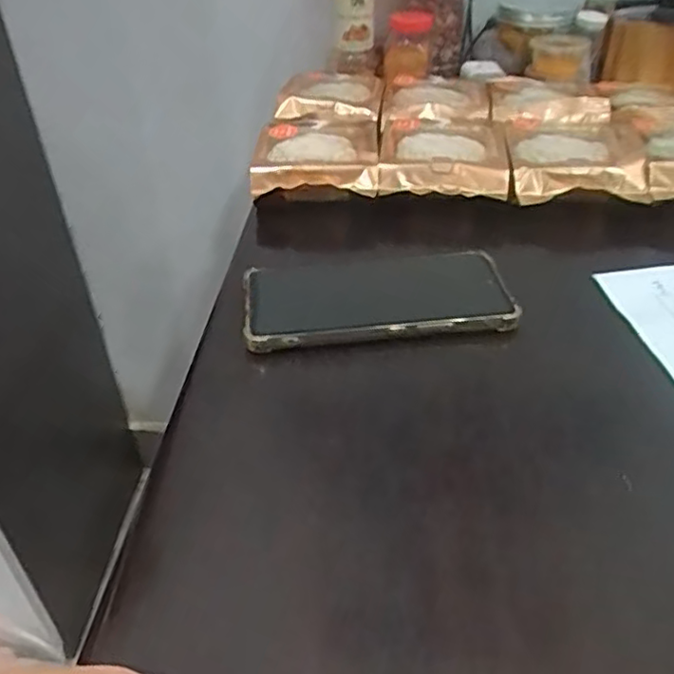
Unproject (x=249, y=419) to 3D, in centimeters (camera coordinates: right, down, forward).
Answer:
(-4.6, 4.3, 33.8)

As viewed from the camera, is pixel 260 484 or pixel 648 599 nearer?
pixel 648 599

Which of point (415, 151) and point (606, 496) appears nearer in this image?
point (606, 496)

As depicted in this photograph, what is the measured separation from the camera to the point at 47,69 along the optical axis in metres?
0.981

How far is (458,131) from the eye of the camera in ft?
1.794

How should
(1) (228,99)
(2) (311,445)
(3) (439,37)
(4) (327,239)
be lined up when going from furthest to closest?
1. (1) (228,99)
2. (3) (439,37)
3. (4) (327,239)
4. (2) (311,445)

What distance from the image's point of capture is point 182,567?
26.6 cm

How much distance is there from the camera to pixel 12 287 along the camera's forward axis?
42.19 inches

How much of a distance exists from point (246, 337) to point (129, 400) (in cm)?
90.7

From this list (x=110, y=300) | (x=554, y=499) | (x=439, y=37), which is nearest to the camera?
(x=554, y=499)

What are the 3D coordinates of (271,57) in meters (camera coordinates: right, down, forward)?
(-0.079, -0.339, 0.781)

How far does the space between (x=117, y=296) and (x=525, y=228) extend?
2.697ft

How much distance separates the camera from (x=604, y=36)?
618 millimetres

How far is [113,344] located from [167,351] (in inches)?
4.42

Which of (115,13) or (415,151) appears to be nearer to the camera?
(415,151)

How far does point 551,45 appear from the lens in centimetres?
66.2

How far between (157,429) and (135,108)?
1.909ft

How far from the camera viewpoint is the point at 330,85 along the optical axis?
670mm

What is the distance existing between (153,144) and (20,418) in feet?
1.805

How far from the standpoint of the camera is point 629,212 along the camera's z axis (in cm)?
47.4

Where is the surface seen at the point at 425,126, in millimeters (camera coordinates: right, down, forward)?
(77, -182, 558)

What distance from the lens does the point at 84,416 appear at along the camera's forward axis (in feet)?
3.817

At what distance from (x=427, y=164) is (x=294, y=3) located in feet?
1.127
